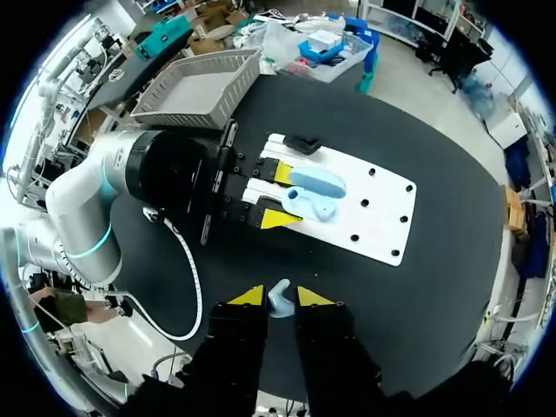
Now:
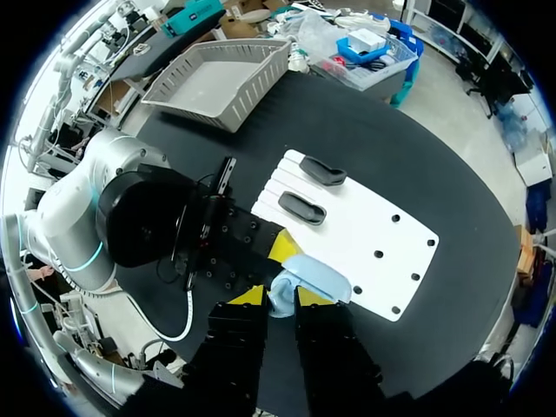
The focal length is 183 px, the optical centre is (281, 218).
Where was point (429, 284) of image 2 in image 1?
[419, 226]
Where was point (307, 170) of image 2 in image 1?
[289, 146]
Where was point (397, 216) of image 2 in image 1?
[373, 170]
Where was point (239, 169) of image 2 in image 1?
hidden
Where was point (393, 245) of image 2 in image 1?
[376, 194]
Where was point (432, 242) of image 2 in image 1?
[410, 188]
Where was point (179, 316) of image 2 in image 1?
[187, 310]
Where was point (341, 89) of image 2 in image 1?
[310, 83]
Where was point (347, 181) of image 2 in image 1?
[324, 149]
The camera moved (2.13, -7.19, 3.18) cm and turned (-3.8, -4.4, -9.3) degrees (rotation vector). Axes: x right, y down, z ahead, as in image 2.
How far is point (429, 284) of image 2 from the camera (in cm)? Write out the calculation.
Same point in image 1: (419, 226)
Lens distortion: too large to triangulate
Depth ≈ 22.2 cm
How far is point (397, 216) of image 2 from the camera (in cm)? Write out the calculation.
Same point in image 1: (373, 170)
Lens distortion: too large to triangulate
Depth ≈ 23.4 cm
